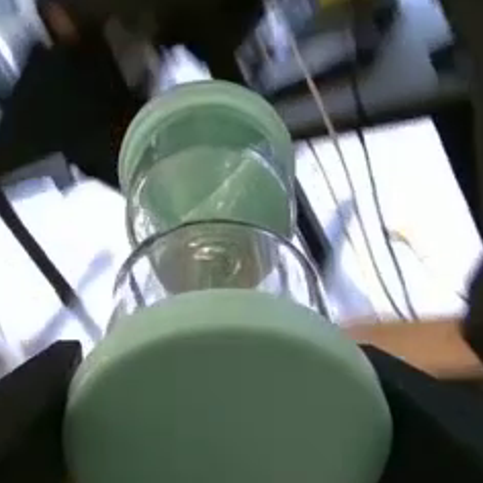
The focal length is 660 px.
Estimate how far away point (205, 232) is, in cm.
11.0
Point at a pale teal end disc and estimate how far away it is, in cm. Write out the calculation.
Position in the image: (232, 424)
Opposite edges: (66, 420), (389, 420)
Size in the image = 389 - 66 = 323 px
Real size ~ 4.2 cm
Depth = focal length * real size / size in the image = 660 * 4.2 / 323 = 8.6 cm
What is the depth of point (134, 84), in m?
0.24
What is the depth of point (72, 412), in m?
0.09
